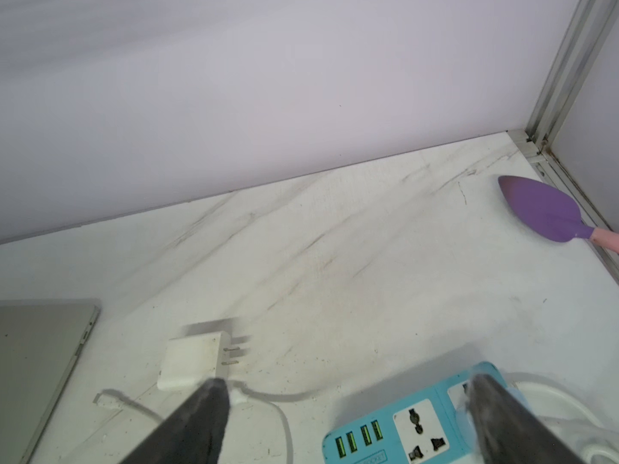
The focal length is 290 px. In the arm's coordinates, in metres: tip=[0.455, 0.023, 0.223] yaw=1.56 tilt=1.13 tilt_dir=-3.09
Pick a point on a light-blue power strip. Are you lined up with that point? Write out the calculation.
Light-blue power strip: pixel (368, 459)
Going straight down, the gripper lands at: (375, 438)
Gap right in the image: about -0.007 m
Gap up in the image: about -0.013 m
Image right, in the arm's axes = (cos(yaw), sin(yaw)) = (cos(1.56), sin(1.56)) = (0.011, 1.000)
Image up, in the arm's axes = (-sin(yaw), cos(yaw)) = (-1.000, 0.011)
Move = gap right * image right + gap up * image up = -0.007 * (0.011, 1.000) + (-0.013) * (-1.000, 0.011) = (0.013, -0.007) m
Goal = tip + move = (0.455, 0.023) + (0.013, -0.007) = (0.468, 0.016) m
Distance to move = sqrt(0.013^2 + (-0.007)^2) = 0.015 m
Lined up (within 0.02 m)? 0.015 < 0.02, so yes
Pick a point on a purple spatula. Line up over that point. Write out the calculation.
Purple spatula: pixel (545, 208)
Going straight down, the gripper lands at: (375, 438)
Gap right in the image: about 0.218 m
Gap up in the image: about 0.214 m
Image right, in the arm's axes = (cos(yaw), sin(yaw)) = (cos(1.56), sin(1.56)) = (0.011, 1.000)
Image up, in the arm's axes = (-sin(yaw), cos(yaw)) = (-1.000, 0.011)
Move = gap right * image right + gap up * image up = 0.218 * (0.011, 1.000) + 0.214 * (-1.000, 0.011) = (-0.212, 0.220) m
Goal = tip + move = (0.455, 0.023) + (-0.212, 0.220) = (0.243, 0.243) m
Distance to move = sqrt((-0.212)^2 + 0.220^2) = 0.306 m
Lined up before moving (within 0.02 m)? 0.306 >= 0.02, so no
